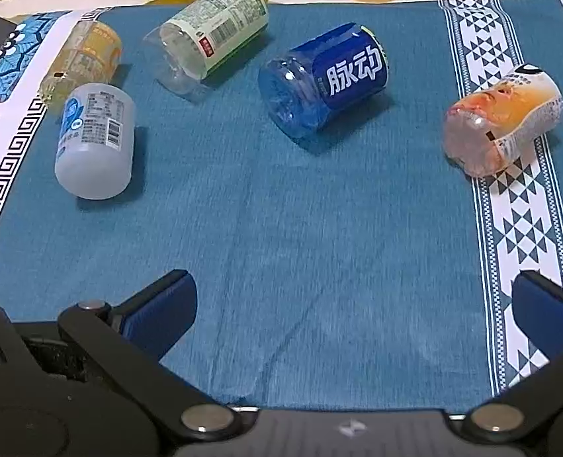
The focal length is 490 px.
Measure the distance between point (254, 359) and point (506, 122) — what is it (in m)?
0.229

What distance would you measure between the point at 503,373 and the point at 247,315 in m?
0.167

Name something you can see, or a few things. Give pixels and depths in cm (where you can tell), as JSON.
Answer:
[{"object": "orange-pink cup", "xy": [503, 129], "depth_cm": 30.4}, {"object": "blue cup", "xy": [324, 79], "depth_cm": 34.0}, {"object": "teal tablecloth", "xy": [344, 228], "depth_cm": 34.4}, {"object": "green-labelled clear cup", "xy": [215, 33]}]

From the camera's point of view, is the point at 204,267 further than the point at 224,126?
No

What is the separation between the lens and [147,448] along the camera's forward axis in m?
0.055

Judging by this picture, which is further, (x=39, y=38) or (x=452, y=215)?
(x=39, y=38)

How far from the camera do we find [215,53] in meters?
0.402

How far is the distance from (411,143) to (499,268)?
12.3cm

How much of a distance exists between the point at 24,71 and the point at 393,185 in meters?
0.417

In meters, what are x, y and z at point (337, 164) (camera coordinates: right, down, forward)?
(0.043, -0.049, 0.371)

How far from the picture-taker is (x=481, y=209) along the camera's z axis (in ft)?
1.102

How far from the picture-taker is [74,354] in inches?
3.38

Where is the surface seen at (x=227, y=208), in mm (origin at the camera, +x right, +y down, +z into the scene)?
(-40, -14, 363)

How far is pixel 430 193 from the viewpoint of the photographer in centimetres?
34.9

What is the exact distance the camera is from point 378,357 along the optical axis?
0.296 metres

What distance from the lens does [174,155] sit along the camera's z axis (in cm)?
39.4

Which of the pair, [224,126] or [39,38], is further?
[39,38]

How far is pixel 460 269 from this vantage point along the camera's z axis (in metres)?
0.317
